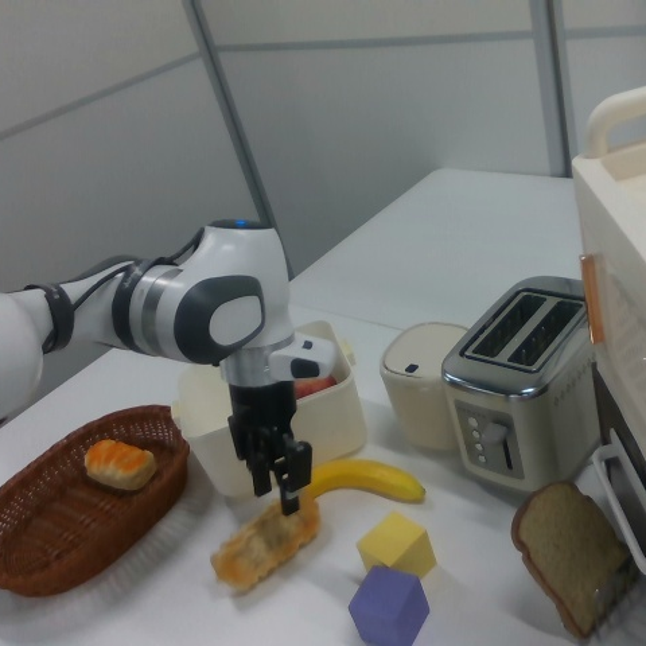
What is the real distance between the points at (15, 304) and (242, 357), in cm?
28.1
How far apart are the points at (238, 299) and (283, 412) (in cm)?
17.5
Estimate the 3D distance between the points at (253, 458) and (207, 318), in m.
0.265
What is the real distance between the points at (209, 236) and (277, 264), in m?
0.078
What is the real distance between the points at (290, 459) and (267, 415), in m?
0.057
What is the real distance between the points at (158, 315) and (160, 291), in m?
0.025
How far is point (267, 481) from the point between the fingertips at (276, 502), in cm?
3.2
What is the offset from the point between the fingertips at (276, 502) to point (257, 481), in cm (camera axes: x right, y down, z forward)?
-2.5, -2.5, 0.7
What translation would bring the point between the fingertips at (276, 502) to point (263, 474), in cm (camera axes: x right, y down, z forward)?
-1.8, -3.3, 1.0
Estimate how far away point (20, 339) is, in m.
0.624
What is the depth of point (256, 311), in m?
0.840
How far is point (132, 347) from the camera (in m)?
0.845
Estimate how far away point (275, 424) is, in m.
0.930
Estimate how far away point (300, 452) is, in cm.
92.5
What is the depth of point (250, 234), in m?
0.847
